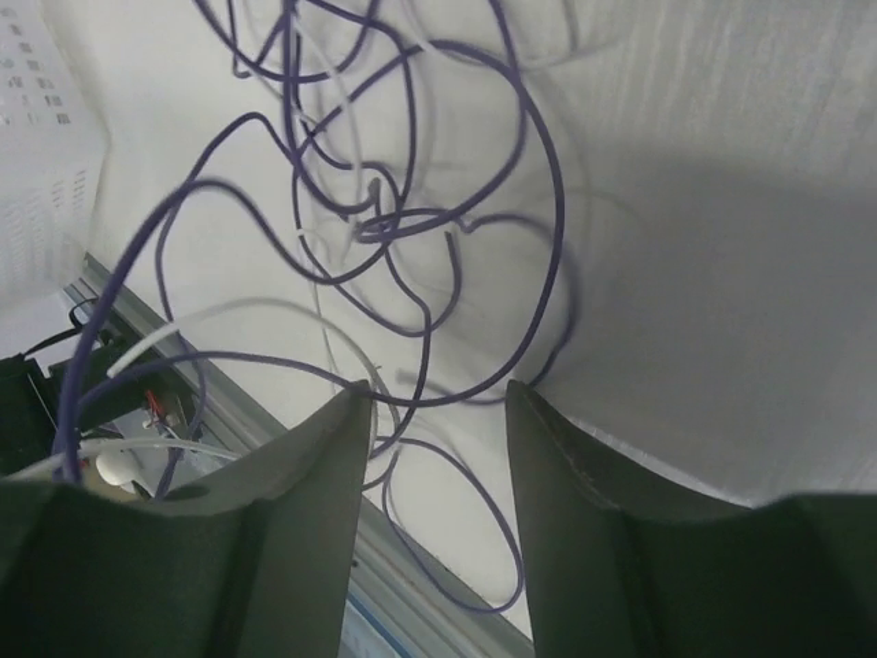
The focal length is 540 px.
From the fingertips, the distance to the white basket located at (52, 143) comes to 11 inches.
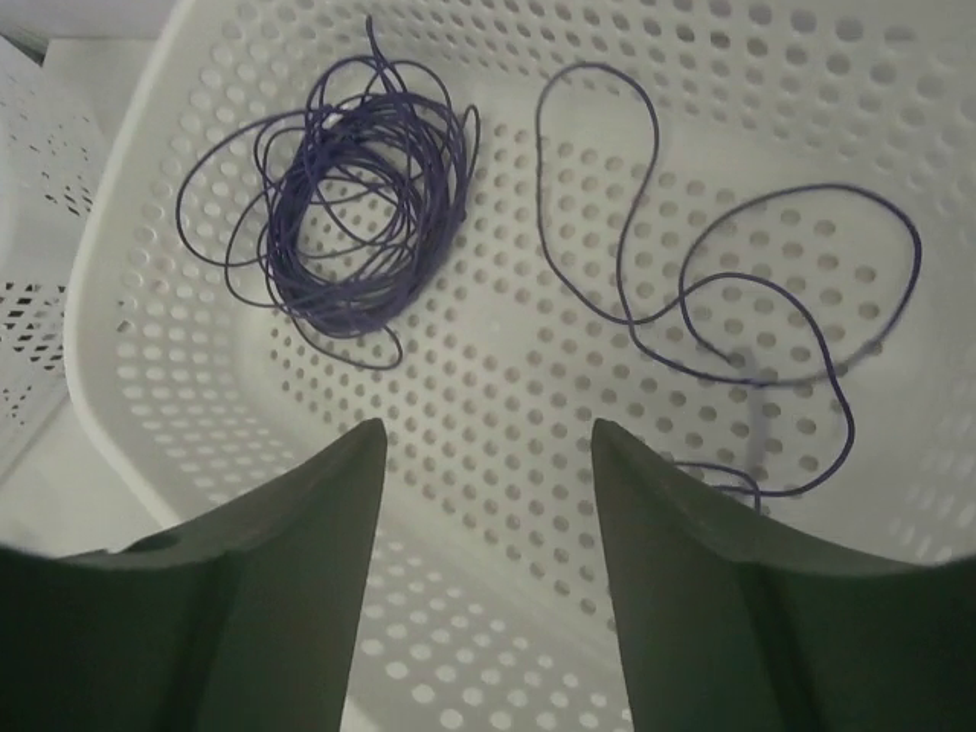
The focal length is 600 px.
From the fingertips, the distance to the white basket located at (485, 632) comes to 4 inches.
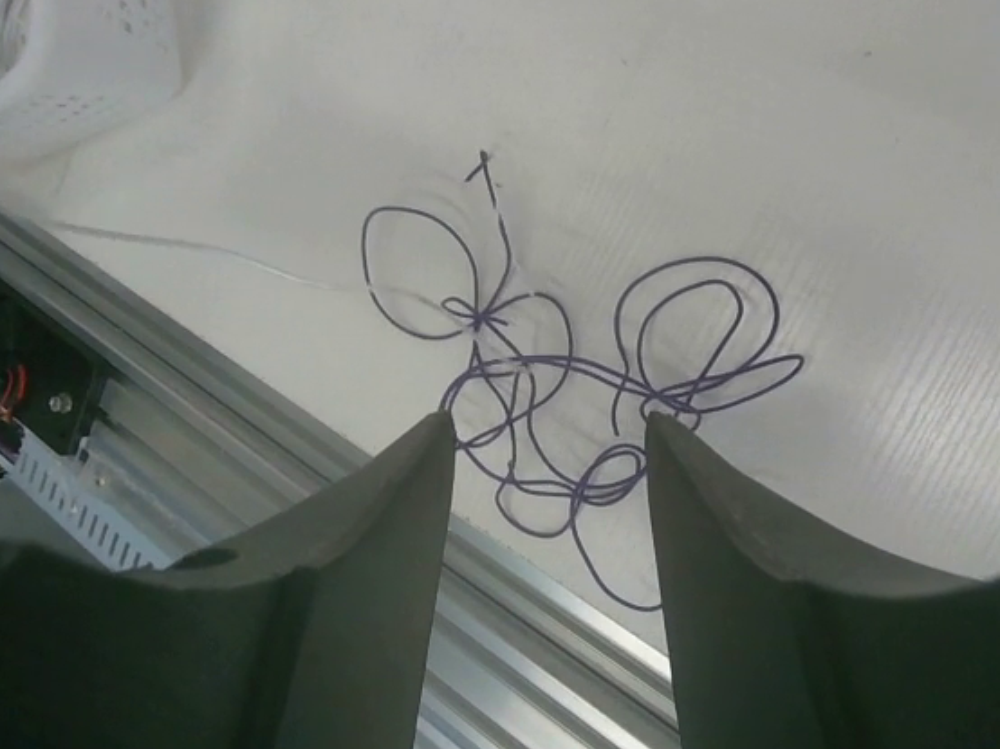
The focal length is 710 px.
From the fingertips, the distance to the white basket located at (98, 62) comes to 13 inches.
